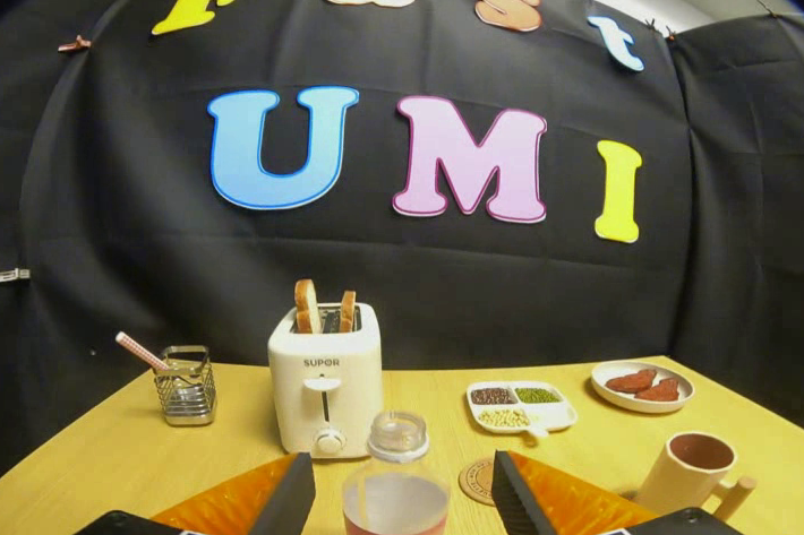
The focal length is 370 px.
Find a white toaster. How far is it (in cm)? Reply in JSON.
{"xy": [324, 363], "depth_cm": 34.7}
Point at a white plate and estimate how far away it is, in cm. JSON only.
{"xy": [610, 369], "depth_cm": 63.2}
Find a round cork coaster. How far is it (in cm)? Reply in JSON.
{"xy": [475, 480], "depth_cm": 34.7}
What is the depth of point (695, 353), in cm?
92.1
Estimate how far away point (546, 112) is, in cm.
73.8
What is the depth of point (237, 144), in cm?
60.4
